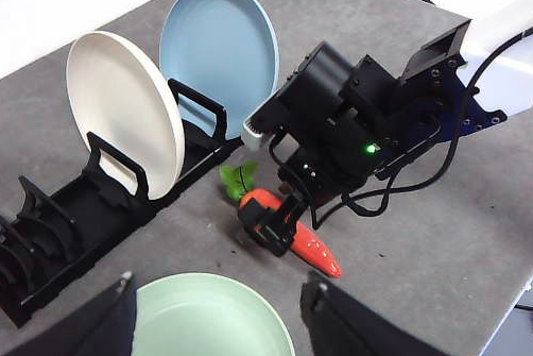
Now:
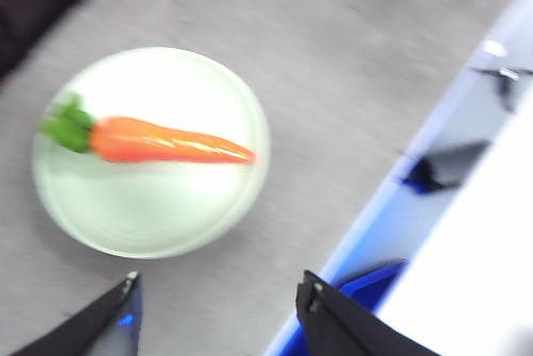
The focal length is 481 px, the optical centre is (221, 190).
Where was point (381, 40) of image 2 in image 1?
[409, 289]
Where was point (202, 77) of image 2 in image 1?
[242, 303]
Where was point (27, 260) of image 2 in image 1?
out of view
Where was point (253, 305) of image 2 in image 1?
out of view
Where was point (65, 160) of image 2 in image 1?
out of view
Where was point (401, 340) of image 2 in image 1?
on the gripper
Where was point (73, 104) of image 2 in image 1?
hidden
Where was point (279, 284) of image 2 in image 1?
out of view
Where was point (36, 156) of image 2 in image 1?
out of view
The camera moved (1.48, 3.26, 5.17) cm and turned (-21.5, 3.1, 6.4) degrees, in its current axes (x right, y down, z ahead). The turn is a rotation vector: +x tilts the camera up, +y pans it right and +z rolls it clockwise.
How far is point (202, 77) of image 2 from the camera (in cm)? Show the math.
In image 1: (242, 303)
Lens distortion: small
Corrected for the turn = (242, 303) rotated by (21.5, -3.1, -6.4) degrees = (218, 119)
Shift in y = 119 - 77 = 42 px
Pixels from centre = 119 - 190 = -71 px
Depth = (focal length * move down - pixels from centre * move ahead) / shift = (481 * 3.26 - (-71) * 5.17) / 42 = (1568.06 - (-367.07)) / 42 = 1935.13 / 42 = 46.1 cm
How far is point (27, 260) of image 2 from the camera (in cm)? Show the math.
In image 1: out of view, so can't triangulate
Estimated depth ≈ 42.1 cm
